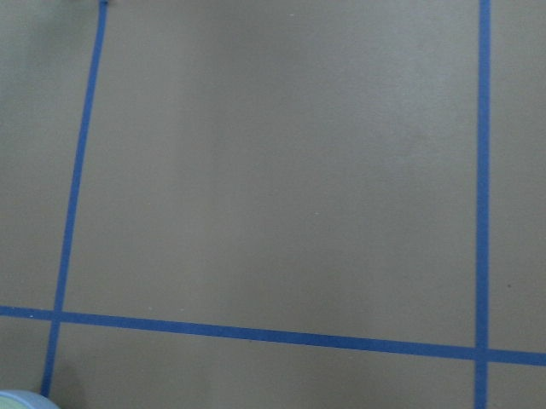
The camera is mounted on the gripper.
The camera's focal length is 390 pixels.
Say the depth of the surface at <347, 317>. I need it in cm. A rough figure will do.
The surface at <347, 317> appears at a camera distance of 34 centimetres.

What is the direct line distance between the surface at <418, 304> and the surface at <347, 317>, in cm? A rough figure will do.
The surface at <418, 304> and the surface at <347, 317> are 6 centimetres apart.

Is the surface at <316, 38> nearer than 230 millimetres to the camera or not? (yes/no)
no

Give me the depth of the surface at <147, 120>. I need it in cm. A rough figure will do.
Along the camera's viewing axis, the surface at <147, 120> is 41 centimetres out.

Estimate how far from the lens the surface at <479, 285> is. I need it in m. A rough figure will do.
The depth of the surface at <479, 285> is 0.33 metres.

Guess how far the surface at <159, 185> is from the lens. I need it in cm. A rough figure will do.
The surface at <159, 185> appears at a camera distance of 40 centimetres.

